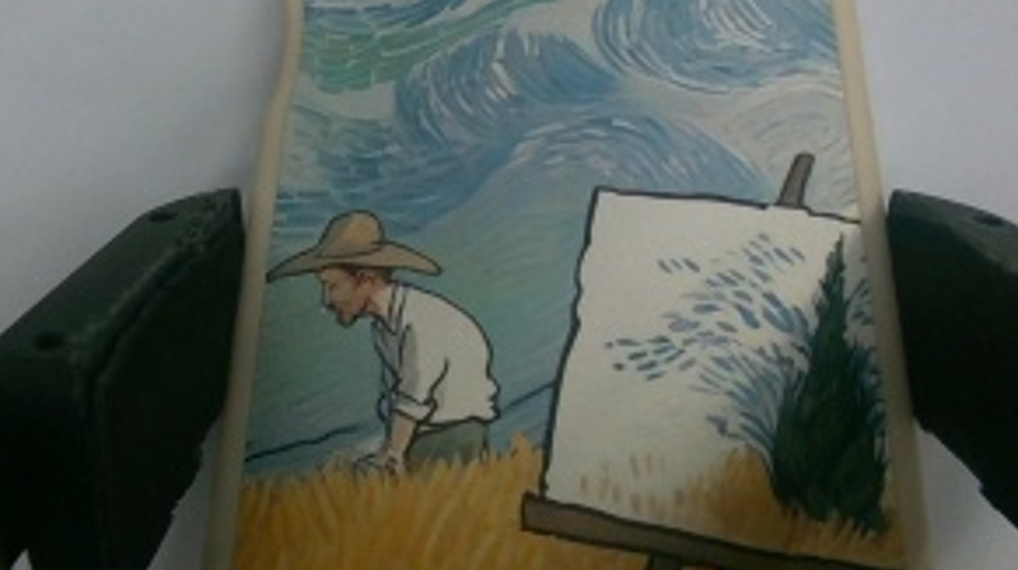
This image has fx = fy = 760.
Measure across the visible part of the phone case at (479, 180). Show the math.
True size ≈ 7.2 cm
Edges: (260, 180), (876, 180)
Size in the image = 876 - 260 = 616 px
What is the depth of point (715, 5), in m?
0.096
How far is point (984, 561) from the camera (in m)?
0.087
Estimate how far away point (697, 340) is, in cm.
8.1
